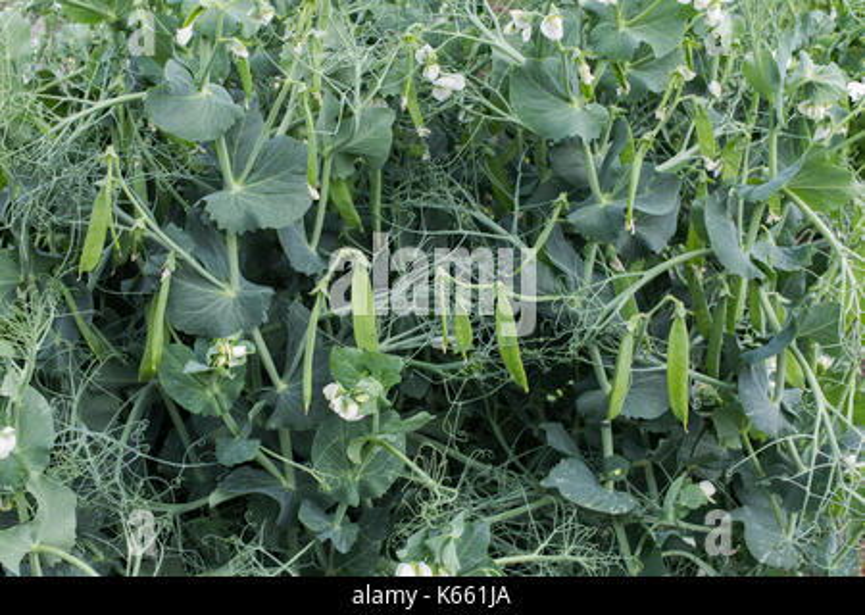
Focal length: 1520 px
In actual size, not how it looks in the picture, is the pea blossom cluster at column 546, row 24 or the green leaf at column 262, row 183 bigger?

the green leaf

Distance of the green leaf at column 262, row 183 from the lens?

0.876 metres

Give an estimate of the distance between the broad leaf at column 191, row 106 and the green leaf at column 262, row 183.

0.062 metres

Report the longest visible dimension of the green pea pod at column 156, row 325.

0.074 metres

